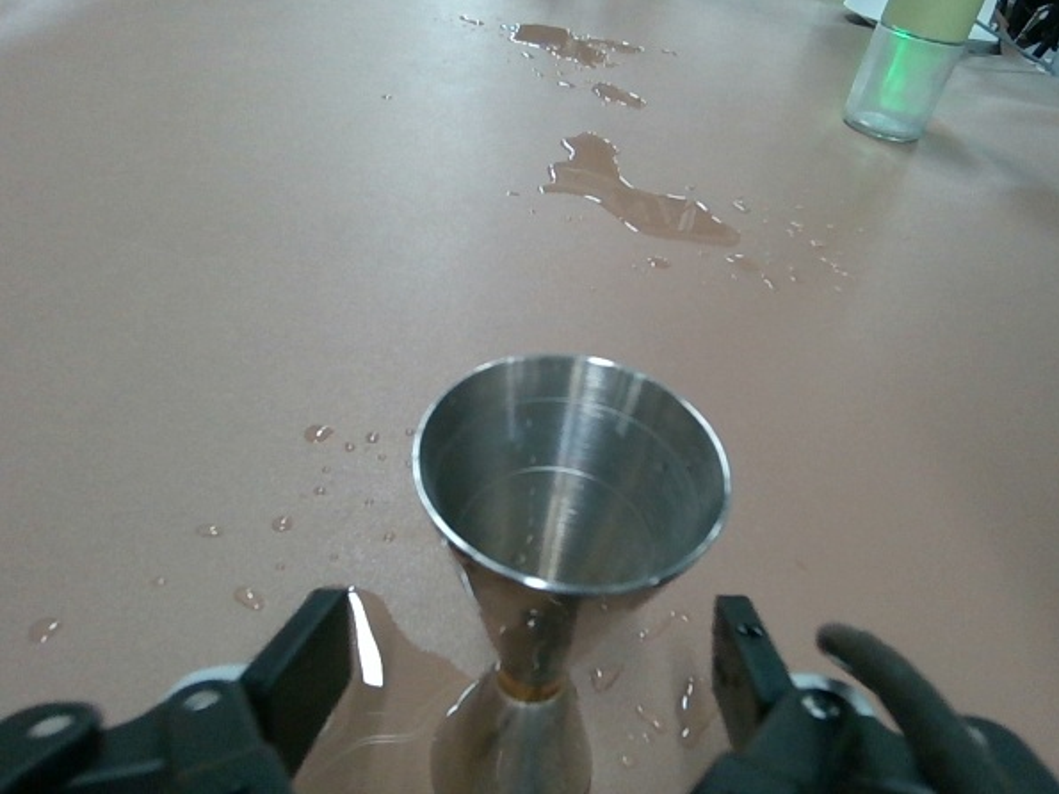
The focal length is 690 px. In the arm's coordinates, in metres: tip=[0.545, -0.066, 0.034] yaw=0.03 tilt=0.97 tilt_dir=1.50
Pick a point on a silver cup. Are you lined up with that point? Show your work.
Silver cup: pixel (572, 481)
Going straight down, the gripper lands at: (531, 635)
Gap right in the image ≈ 0.003 m
Gap up in the image ≈ 0.003 m
Image right, in the arm's axes = (cos(yaw), sin(yaw)) = (cos(0.03), sin(0.03)) = (1.000, 0.030)
Image up, in the arm's axes = (-sin(yaw), cos(yaw)) = (-0.030, 1.000)
Move = gap right × image right + gap up × image up = 0.003 × (1.000, 0.030) + 0.003 × (-0.030, 1.000) = (0.003, 0.003) m
Target = tip + move = (0.545, -0.066) + (0.003, 0.003) = (0.548, -0.063) m
Distance to move = √(0.003² + 0.003²) = 0.004 m
Lined up (within 0.02 m)? 0.004 < 0.02, so yes
